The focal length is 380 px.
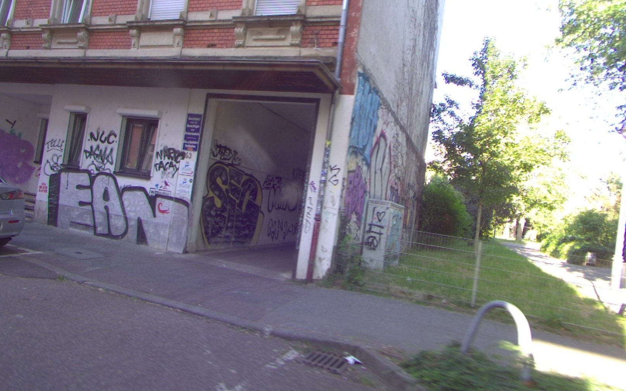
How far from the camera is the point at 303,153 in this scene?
511 inches

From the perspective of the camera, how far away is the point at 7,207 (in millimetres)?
6352

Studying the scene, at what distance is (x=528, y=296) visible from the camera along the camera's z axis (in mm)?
7846

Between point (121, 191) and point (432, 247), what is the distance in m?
14.5

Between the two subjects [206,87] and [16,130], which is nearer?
[206,87]

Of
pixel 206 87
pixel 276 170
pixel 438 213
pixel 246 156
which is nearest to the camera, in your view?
pixel 206 87

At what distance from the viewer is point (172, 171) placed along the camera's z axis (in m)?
8.52

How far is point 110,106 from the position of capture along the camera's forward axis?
9.39 metres

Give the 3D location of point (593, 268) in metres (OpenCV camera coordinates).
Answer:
(14.70, 3.67, 19.30)

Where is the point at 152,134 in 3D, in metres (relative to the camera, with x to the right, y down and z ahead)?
(-3.78, -1.38, 9.37)

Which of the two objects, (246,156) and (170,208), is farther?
(246,156)

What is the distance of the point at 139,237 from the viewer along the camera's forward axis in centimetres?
868

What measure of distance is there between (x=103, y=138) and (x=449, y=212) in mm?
14593

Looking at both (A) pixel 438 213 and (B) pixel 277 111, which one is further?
(A) pixel 438 213

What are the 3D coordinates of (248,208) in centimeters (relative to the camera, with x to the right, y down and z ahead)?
(-170, 34, 1036)

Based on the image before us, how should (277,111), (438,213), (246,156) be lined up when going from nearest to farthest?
(246,156) → (277,111) → (438,213)

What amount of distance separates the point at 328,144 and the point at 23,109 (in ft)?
33.0

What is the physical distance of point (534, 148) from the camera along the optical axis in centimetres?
1426

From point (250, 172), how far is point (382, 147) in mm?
3510

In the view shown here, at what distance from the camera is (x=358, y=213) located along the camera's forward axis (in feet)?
27.0

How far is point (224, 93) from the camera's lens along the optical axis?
8125 mm

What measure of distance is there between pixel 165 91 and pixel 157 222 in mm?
2777

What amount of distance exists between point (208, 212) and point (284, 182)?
3.68 m
